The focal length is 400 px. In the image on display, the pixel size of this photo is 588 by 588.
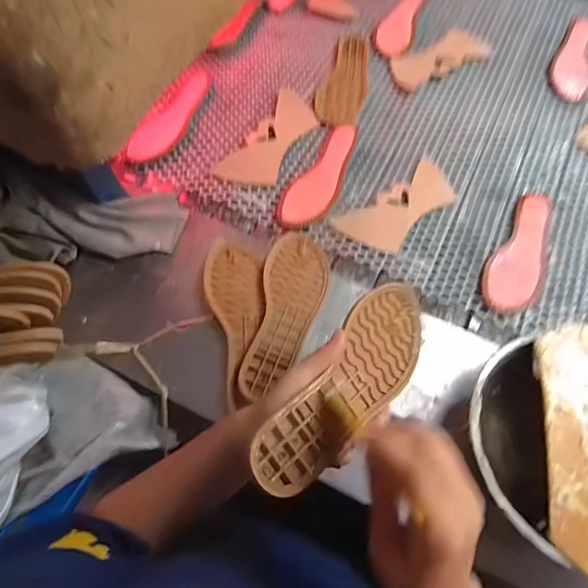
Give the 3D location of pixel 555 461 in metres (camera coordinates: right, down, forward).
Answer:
(0.247, 0.158, 0.373)

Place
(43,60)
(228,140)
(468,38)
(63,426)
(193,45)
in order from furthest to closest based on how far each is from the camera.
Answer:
1. (468,38)
2. (228,140)
3. (193,45)
4. (63,426)
5. (43,60)

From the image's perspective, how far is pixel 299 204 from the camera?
60.7 cm

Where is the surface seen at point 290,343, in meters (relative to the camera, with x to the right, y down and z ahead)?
(-0.004, 0.059, 0.472)

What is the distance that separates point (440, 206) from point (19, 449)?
0.612 m

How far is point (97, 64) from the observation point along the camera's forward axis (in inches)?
16.02

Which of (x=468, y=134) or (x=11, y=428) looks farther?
(x=468, y=134)

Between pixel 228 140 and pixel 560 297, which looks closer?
pixel 560 297

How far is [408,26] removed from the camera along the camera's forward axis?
2.552ft

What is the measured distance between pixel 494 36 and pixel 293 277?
678mm

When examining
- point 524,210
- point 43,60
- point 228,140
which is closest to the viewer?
point 43,60

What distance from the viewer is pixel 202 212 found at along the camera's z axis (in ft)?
1.961

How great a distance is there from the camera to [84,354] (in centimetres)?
46.5

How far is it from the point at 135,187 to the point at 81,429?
14.58 inches

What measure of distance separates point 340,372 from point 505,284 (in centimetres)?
33.8

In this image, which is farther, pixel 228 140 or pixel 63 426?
pixel 228 140

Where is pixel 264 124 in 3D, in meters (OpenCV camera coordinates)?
(-0.050, -0.288, 0.671)

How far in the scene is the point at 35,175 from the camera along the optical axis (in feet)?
1.687

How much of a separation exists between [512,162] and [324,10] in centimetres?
47.8

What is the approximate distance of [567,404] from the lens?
39.2 centimetres

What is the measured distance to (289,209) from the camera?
1.972 feet

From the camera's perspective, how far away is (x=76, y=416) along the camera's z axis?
0.427 m

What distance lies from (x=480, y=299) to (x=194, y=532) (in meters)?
0.444
